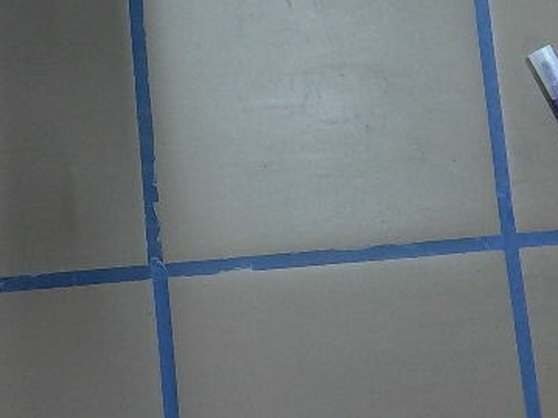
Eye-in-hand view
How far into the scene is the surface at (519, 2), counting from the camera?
52.7 cm.
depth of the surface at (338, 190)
49.9 cm.
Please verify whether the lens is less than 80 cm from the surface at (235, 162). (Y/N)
Y.
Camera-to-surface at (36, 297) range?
46.7 cm.
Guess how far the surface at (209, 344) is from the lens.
48.0 cm.
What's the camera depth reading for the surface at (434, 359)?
49.9 cm.
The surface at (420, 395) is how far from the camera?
49.6 cm.
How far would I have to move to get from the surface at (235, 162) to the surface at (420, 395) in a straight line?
19.9 cm.
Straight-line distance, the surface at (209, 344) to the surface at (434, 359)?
15.1 cm.
